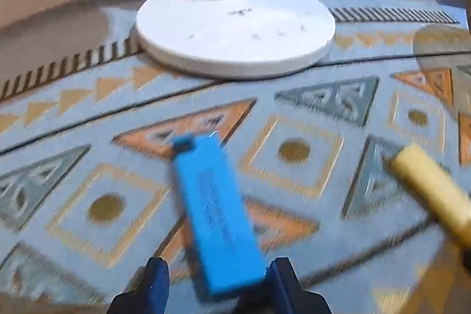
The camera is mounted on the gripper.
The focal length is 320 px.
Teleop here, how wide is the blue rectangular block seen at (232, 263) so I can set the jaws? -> approximately 2.3cm
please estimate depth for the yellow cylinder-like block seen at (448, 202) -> approximately 13.2cm
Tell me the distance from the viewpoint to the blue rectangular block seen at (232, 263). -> approximately 11.8cm
